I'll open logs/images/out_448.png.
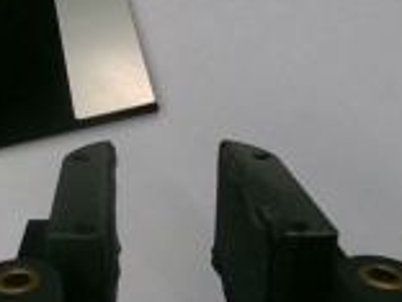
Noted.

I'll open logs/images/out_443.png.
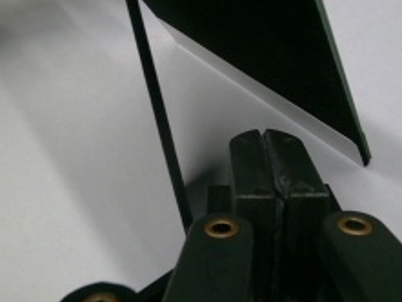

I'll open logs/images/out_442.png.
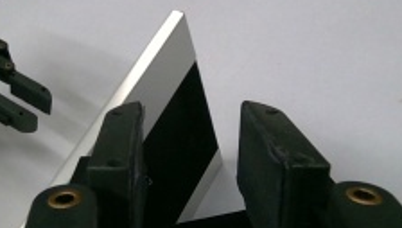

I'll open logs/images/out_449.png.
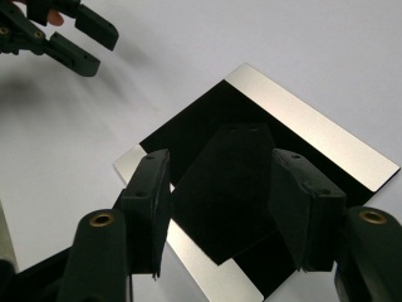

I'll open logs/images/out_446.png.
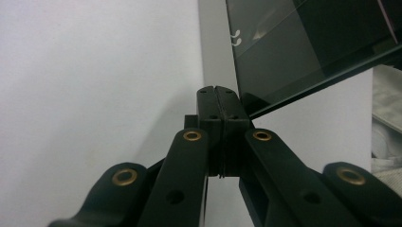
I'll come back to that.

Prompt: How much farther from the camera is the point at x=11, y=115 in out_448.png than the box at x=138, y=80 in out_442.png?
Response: 4.9 cm.

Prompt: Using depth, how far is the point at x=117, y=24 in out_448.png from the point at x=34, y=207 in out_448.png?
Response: ~8.1 cm.

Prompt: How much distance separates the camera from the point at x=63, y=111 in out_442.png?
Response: ~38.6 cm.

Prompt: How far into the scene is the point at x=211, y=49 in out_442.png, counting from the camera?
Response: ~36.0 cm.

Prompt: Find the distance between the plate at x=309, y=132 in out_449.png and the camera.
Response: ~22.1 cm.

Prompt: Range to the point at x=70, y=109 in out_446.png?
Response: ~10.3 cm.

